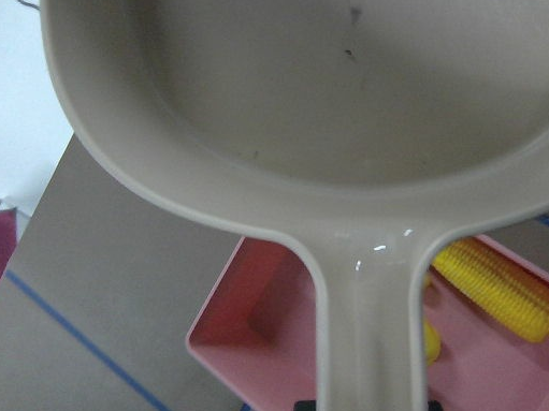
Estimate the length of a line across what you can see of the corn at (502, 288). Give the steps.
Actual size ≈ 5.1 cm
Edge pixels: (486, 311), (519, 266)
Size in the image = √((519 − 486)² + (311 − 266)²) = 56 px
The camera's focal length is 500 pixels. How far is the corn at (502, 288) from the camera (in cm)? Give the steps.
Distance from the camera = focal length × actual size / size in the image = 500 × 5.1 / 56 = 45.5 cm
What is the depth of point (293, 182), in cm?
19.1
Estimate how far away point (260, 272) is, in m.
0.54
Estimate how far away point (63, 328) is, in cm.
65.5
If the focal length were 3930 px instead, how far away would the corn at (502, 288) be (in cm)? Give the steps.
Distance from the camera = focal length × actual size / size in the image = 3930 × 5.1 / 56 = 357.9 cm
